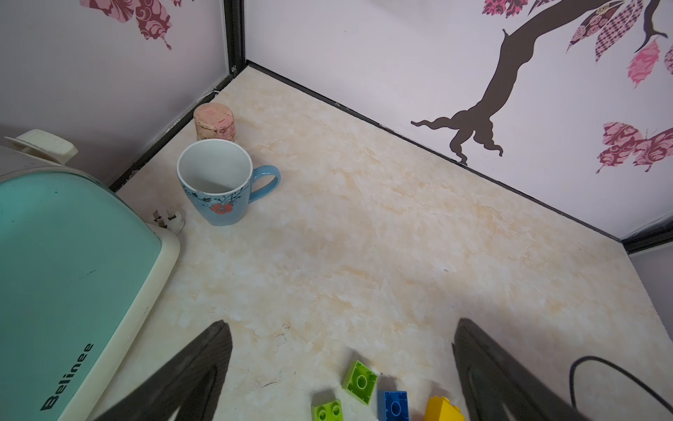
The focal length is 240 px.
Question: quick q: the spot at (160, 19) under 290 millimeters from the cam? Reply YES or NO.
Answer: NO

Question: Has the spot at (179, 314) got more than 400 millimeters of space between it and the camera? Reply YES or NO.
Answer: NO

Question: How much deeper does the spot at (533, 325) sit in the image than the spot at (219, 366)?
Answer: about 341 millimeters

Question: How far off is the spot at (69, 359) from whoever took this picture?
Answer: about 191 millimeters

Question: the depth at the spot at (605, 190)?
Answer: about 618 millimeters

